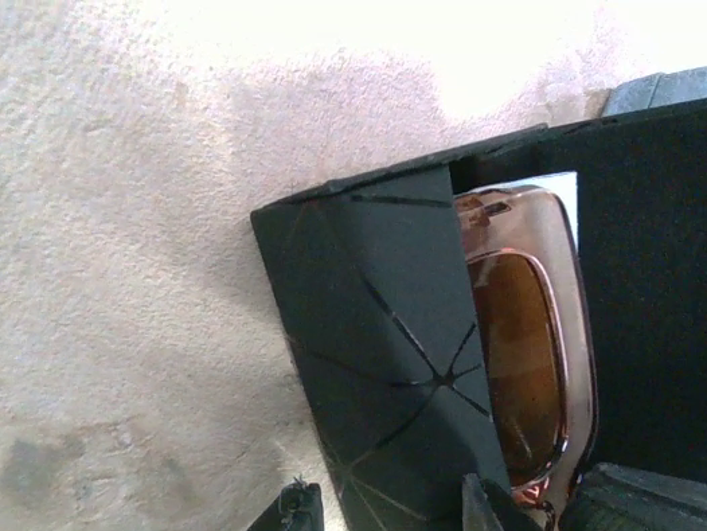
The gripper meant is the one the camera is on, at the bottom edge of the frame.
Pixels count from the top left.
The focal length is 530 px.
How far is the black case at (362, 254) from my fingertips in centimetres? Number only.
4.7
